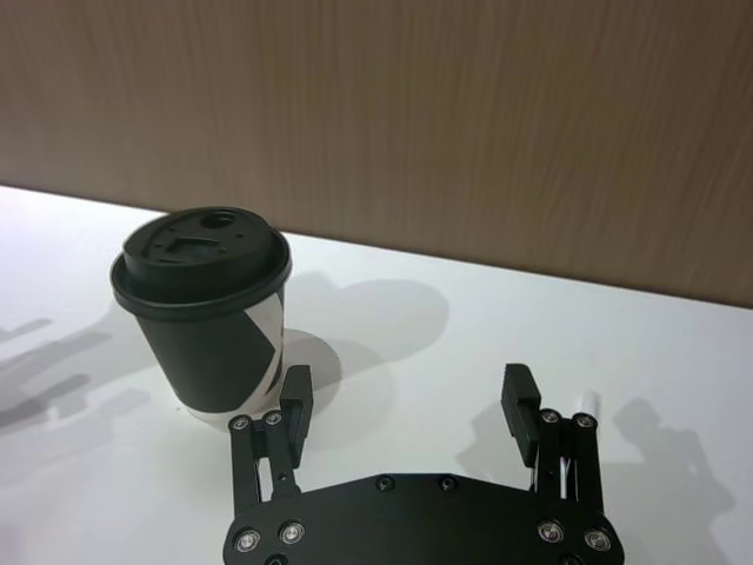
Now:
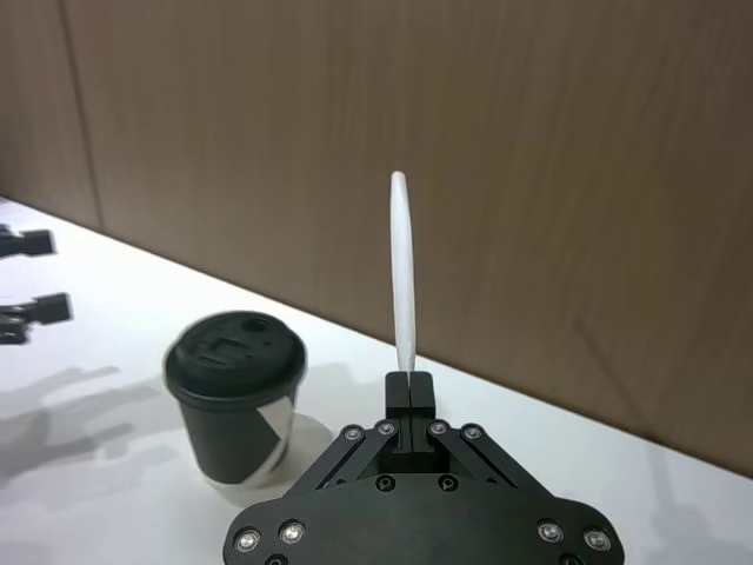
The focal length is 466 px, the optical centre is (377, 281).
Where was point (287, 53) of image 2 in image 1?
out of view
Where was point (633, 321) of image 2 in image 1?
[629, 166]
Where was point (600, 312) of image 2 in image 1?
[593, 163]
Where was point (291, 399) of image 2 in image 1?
[280, 300]
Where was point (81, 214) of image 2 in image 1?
out of view
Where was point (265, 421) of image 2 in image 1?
[255, 327]
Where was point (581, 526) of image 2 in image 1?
on the gripper
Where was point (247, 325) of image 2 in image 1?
[208, 222]
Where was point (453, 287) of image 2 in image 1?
[428, 166]
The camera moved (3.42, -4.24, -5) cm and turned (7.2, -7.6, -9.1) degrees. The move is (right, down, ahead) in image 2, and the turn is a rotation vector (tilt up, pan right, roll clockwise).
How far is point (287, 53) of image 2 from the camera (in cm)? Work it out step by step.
In image 1: out of view, so can't triangulate
Depth ≈ 42.8 cm
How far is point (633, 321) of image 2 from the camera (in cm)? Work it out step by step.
In image 1: (629, 166)
Lens distortion: small
Corrected for the turn = (629, 166) rotated by (-7.2, 7.6, 9.1) degrees = (722, 268)
Disparity in x = 722 − 633 = 89 px
Pixels from centre = 722 − 377 = 345 px
Depth = (focal length × move right − pixels from centre × move ahead) / disparity = (466 × 3.42 − 345 × (-5)) / 89 = (1593.72 − (-1725)) / 89 = 3318.72 / 89 = 37.3 cm
